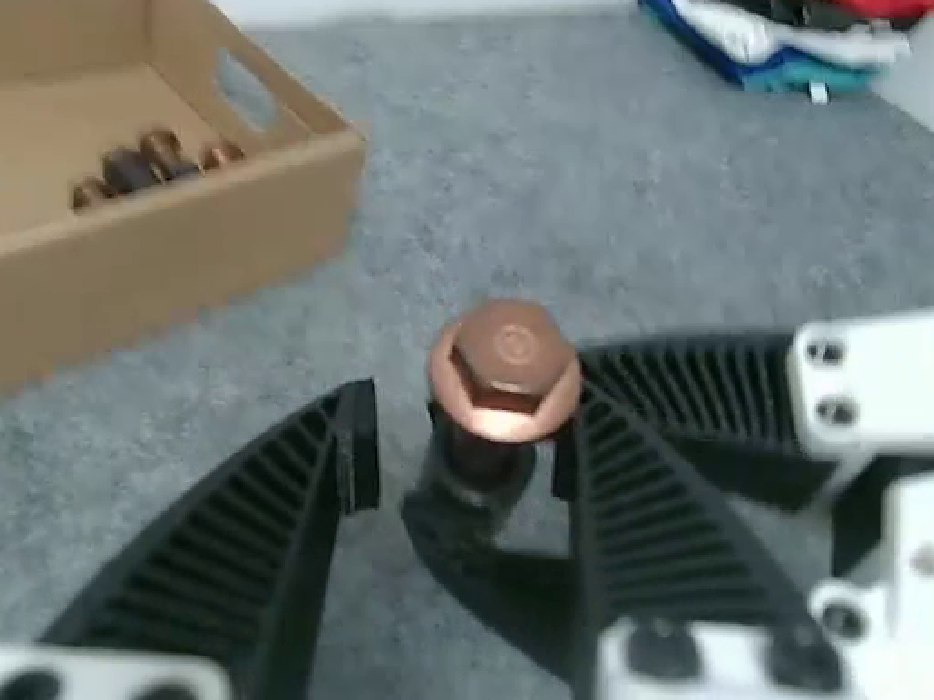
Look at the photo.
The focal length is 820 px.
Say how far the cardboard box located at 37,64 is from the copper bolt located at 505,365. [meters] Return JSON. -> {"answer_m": 0.397}
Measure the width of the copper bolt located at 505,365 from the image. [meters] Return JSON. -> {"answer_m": 0.020}
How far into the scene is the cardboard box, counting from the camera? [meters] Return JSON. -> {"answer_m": 0.425}
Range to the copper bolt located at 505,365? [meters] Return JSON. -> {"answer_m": 0.112}
